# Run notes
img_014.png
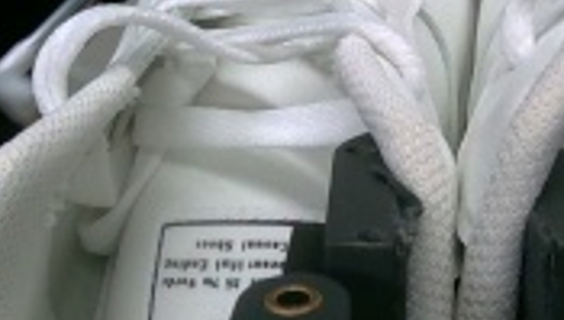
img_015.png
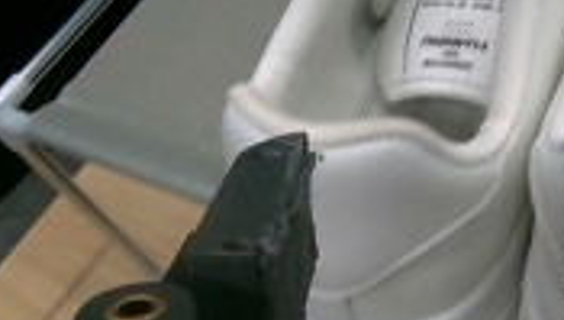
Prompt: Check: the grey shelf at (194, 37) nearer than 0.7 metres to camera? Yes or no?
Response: Yes.

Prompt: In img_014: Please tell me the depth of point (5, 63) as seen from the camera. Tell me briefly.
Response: By my estimate, point (5, 63) is 0.349 metres from the camera.

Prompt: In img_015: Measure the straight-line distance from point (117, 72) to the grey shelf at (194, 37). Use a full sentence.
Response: Between point (117, 72) and the grey shelf at (194, 37), the distance is 0.041 metres.

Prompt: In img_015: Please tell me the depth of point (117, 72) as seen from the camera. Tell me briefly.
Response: Point (117, 72) appears at a camera distance of 0.354 metres.

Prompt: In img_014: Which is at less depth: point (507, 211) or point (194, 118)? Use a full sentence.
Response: The nearer to the camera, of point (507, 211) and point (194, 118), is point (507, 211).

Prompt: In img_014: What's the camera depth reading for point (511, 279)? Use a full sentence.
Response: From where the picture was taken, point (511, 279) is about 0.091 metres away.

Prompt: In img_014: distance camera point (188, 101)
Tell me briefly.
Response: The camera sees point (188, 101) at a depth of 0.168 metres.

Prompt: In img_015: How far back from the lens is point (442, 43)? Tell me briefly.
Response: The depth of point (442, 43) is 0.216 metres.

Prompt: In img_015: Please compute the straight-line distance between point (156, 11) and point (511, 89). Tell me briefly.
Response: Straight-line distance, point (156, 11) to point (511, 89): 0.248 metres.

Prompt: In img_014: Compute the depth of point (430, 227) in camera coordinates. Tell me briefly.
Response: Measured from the camera, point (430, 227) is 0.098 metres away.

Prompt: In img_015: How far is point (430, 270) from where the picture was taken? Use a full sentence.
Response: Seen from the camera, point (430, 270) lies at a depth of 0.165 metres.

